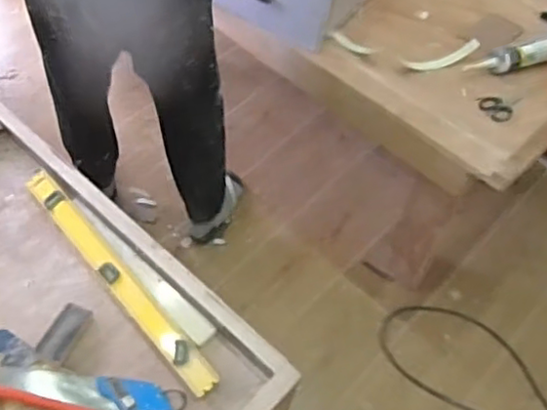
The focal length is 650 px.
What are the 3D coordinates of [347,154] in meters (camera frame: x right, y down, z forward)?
(0.213, -0.156, 2.019)

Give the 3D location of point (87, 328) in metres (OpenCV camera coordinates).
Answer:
(-0.350, 0.230, 1.175)

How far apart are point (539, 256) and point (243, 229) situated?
0.80 metres

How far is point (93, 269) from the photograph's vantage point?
1239 mm

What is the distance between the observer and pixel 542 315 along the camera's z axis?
1798 millimetres

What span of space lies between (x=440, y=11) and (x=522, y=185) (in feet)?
2.11

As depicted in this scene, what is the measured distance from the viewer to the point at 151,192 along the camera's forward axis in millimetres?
1690

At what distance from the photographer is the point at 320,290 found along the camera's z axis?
173.2 centimetres

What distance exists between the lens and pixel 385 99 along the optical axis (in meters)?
1.39

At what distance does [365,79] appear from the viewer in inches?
55.59

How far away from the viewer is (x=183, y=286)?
3.940ft

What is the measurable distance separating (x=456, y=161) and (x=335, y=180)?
0.73m

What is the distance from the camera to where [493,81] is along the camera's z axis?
1421mm

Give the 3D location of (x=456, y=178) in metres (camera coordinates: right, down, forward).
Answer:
(0.349, -0.055, 1.341)

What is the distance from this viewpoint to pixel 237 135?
189.7 centimetres
